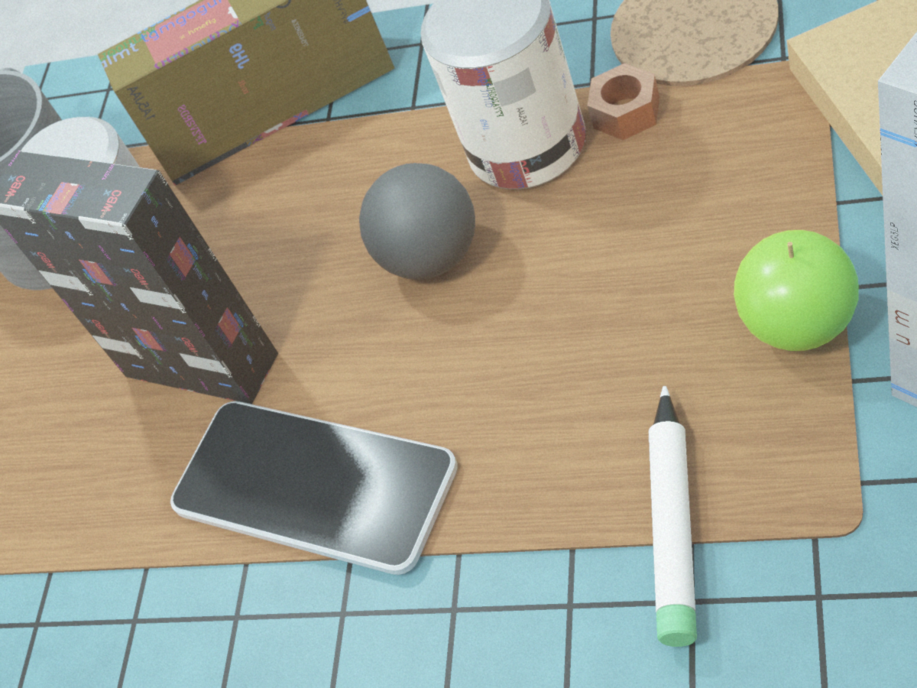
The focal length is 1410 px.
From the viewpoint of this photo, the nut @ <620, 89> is 0.862 m away.
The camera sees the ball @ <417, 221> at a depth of 0.777 m.
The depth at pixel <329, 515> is 0.742 m.
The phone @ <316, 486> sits 0.755 m from the camera.
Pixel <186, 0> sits 2.245 m from the camera.
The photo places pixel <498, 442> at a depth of 0.750 m.
